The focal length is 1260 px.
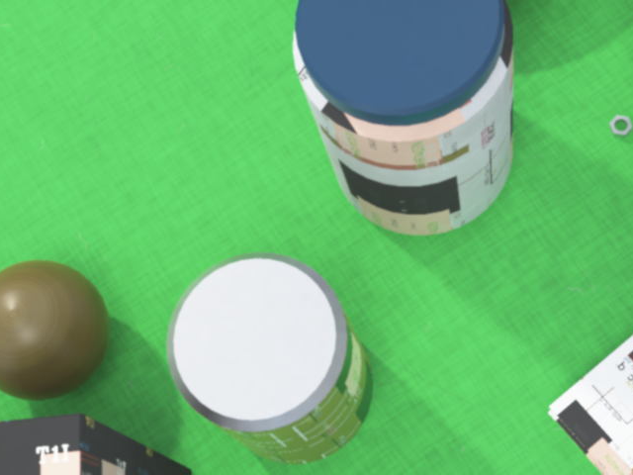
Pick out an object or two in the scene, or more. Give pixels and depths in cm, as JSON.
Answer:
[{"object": "nut", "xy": [624, 122], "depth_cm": 62.4}, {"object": "can", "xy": [270, 357], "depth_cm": 50.3}, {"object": "ball", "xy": [38, 330], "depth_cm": 57.0}]

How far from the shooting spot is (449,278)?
61.6 centimetres

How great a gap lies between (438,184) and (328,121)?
0.219 feet

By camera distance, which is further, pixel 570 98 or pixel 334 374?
pixel 570 98

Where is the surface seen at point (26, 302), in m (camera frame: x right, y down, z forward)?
(-0.131, 0.029, 0.573)

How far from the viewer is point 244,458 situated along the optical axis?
1.981 ft

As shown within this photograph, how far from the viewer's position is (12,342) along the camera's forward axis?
1.870 ft

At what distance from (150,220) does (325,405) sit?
18.1 centimetres

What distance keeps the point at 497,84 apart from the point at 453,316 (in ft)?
0.48

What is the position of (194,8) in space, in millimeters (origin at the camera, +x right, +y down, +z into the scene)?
(-66, -123, 680)

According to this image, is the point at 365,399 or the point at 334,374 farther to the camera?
the point at 365,399

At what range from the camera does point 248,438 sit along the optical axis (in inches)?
20.50

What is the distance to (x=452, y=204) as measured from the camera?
0.58 m

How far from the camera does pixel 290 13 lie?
671 millimetres

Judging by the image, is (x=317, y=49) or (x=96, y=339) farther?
(x=96, y=339)

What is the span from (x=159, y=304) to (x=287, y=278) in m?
0.14

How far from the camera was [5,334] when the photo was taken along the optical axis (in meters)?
0.57

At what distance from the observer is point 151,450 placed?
0.54 meters
